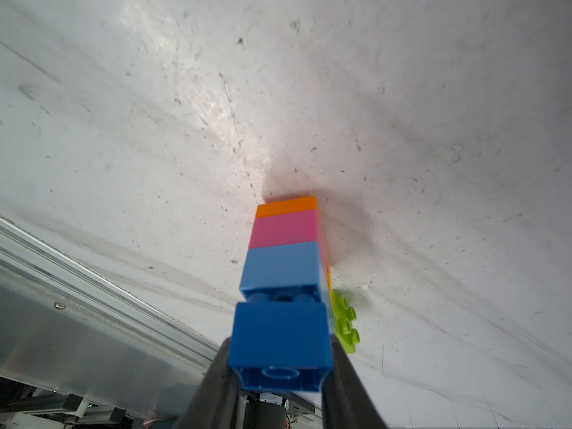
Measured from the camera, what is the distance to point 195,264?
7.71 inches

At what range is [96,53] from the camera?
0.11 metres

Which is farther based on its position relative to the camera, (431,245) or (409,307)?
(409,307)

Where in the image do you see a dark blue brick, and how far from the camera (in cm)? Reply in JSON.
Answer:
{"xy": [279, 331], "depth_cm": 7.4}

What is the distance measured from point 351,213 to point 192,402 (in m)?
0.13

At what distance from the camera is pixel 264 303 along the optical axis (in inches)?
3.14

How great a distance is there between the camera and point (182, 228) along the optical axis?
0.17 m

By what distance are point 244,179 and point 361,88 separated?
0.257ft

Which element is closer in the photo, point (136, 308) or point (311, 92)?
point (311, 92)

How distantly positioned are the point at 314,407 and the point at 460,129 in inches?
15.49

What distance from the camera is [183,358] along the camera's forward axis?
29.9 cm

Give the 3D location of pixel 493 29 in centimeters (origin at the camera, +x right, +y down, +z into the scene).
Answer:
(8.7, -7.2, 10.3)

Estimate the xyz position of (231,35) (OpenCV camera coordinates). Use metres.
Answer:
(-0.024, -0.074, 0.106)

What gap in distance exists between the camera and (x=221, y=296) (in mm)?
221

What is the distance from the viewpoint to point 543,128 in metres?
0.13

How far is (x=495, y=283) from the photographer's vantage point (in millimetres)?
193

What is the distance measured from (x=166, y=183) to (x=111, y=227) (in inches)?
2.59

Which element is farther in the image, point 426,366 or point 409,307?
point 426,366
